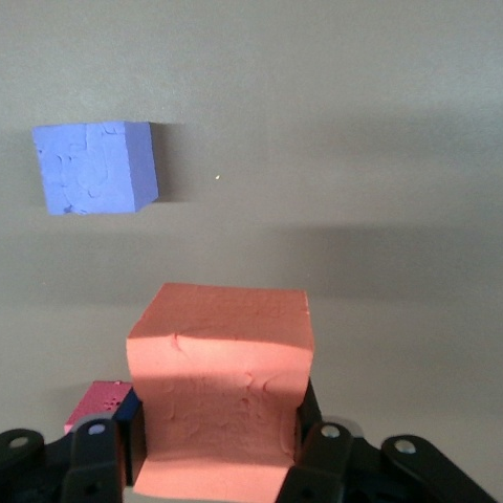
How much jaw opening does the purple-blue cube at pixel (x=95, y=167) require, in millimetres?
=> 80
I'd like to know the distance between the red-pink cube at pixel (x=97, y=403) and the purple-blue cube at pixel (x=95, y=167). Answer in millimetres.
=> 215
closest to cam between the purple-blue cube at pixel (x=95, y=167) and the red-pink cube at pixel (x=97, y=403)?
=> purple-blue cube
